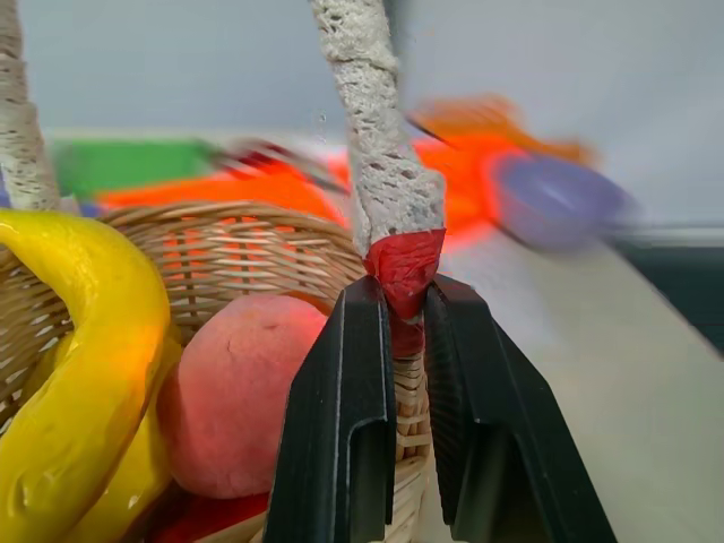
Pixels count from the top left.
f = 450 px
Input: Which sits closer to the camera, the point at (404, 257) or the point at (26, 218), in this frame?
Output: the point at (404, 257)
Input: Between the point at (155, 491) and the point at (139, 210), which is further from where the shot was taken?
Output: the point at (139, 210)
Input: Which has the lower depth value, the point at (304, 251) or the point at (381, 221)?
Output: the point at (381, 221)
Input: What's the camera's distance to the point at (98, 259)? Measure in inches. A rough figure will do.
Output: about 6 in
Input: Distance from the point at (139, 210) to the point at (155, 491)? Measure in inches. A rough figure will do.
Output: about 5 in
